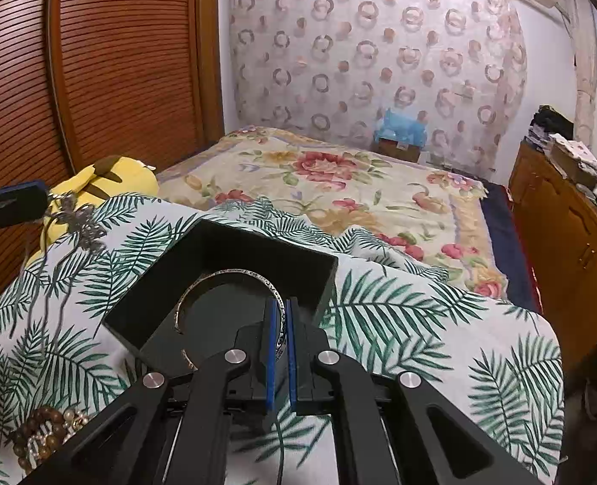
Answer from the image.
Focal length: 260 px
By my estimate, the palm-leaf print cloth at pixel column 410, row 320 is 8.4 in from the camera.
Of the open black box at pixel column 240, row 248 and the spot at pixel column 335, row 388, the one farther from the camera is the open black box at pixel column 240, row 248.
The open black box at pixel column 240, row 248 lies at a distance from the spot at pixel column 320, row 186 of about 31.0 in.
The spot at pixel column 257, row 73 lies at roughly 70.1 in from the camera.
In this image, the depth of the spot at pixel column 167, row 294 is roughly 7.7 in.
The Euclidean distance from the spot at pixel column 135, row 44 to the palm-leaf print cloth at pixel column 410, row 320 measures 45.9 in.
Between the spot at pixel column 189, row 276 and the spot at pixel column 135, row 44, the more distant from the lens is the spot at pixel column 135, row 44.
